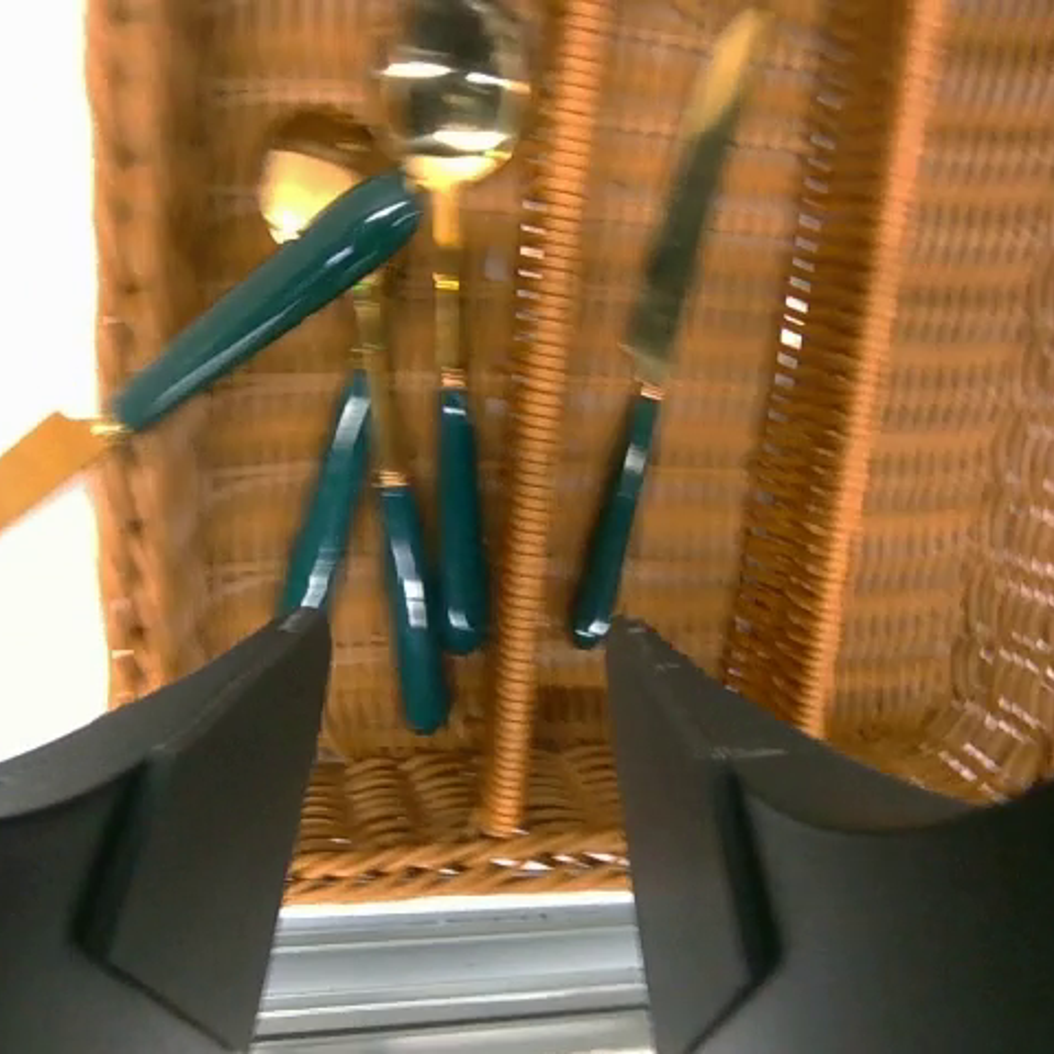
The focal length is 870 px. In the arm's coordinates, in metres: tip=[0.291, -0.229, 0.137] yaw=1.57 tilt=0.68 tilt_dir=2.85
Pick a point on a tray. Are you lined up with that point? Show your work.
Tray: at (1022, 440)
Spot straight below the gripper: (393, 506)
Error right in the picture ≈ 0.213 m
Error up in the picture ≈ 0.014 m
Picture right, in the arm's axes = (cos(yaw), sin(yaw)) = (cos(1.57), sin(1.57)) = (0.001, 1.000)
Picture up, in the arm's axes = (-sin(yaw), cos(yaw)) = (-1.000, 0.001)
Move = error right · picture right + error up · picture up = 0.213 · (0.001, 1.000) + 0.014 · (-1.000, 0.001) = (-0.014, 0.213) m
New position = tip + move = (0.291, -0.229) + (-0.014, 0.213) = (0.277, -0.016) m
Length of the move = √((-0.014)² + 0.213²) = 0.213 m
Lined up (within 0.02 m)? 0.213 ≥ 0.02, so no
